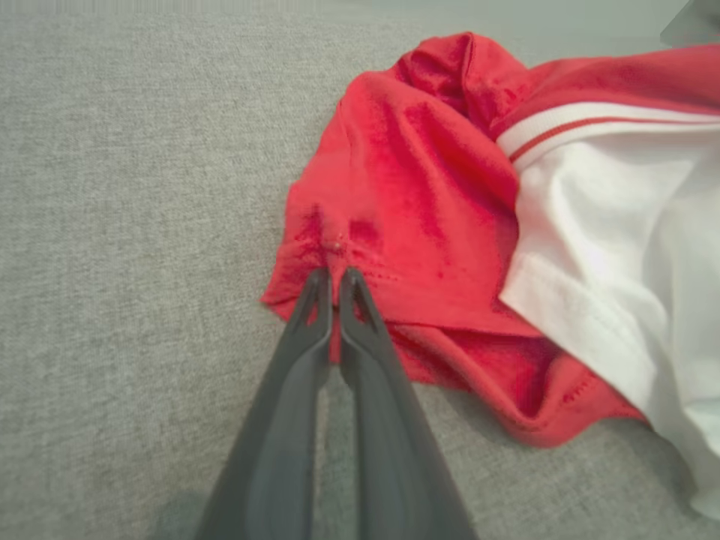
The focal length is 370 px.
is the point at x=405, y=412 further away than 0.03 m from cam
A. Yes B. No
A
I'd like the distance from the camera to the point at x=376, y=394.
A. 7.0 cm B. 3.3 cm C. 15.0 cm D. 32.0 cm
A
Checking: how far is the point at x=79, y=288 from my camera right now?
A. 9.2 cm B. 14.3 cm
A
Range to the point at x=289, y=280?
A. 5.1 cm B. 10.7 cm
B
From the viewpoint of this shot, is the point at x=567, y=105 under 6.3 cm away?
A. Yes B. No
B
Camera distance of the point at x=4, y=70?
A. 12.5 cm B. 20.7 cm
A
